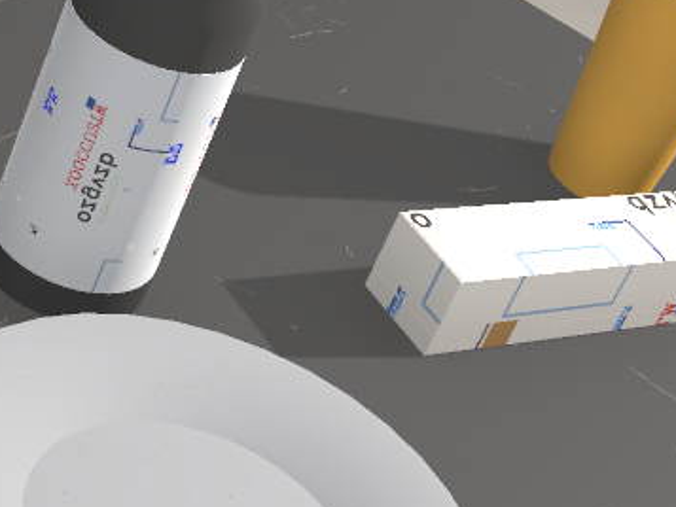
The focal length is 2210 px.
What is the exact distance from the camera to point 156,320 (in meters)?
0.797

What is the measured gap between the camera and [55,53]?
76.4 cm

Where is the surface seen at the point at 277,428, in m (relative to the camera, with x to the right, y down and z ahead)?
(-0.021, 0.062, 0.784)

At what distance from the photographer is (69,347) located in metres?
0.770

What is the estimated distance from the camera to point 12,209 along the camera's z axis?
791mm

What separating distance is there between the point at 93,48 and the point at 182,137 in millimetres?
45

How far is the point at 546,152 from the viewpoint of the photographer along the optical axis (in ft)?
3.442

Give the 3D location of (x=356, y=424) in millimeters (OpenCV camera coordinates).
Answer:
(7, 62, 795)

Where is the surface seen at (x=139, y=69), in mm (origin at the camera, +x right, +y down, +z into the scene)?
(-67, -62, 744)

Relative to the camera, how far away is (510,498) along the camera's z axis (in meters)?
0.818

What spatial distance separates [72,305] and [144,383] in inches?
1.77

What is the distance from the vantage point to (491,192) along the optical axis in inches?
39.30

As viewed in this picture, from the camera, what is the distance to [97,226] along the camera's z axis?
2.556ft

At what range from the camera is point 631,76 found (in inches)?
38.81

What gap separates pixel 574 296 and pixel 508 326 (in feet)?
0.109
